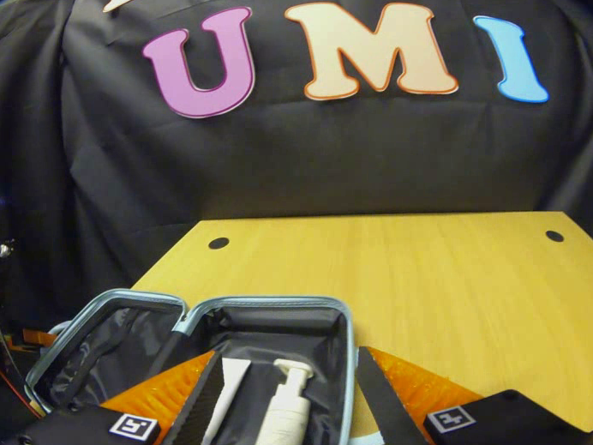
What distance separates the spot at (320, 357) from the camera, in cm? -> 31.4
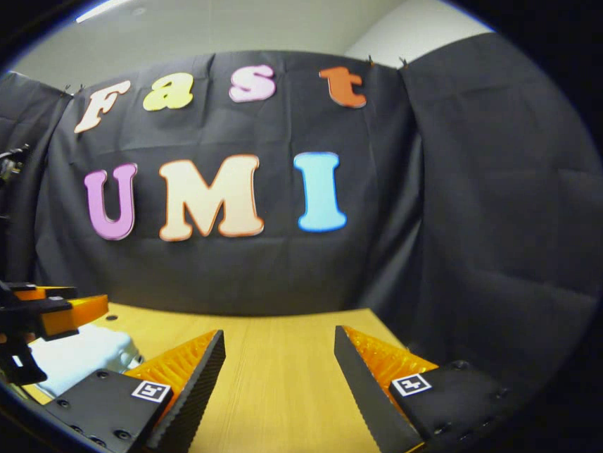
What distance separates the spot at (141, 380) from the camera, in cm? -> 5.8
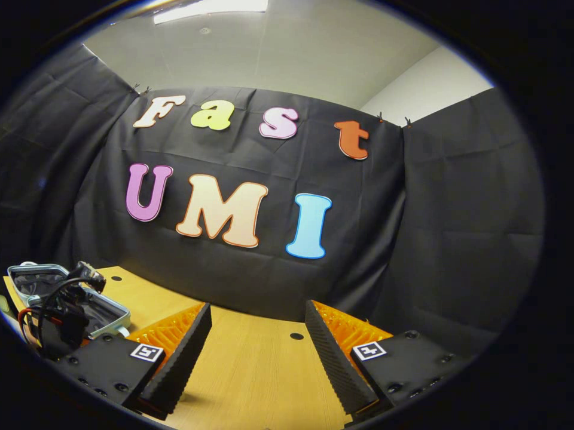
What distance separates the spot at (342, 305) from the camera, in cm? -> 80.0
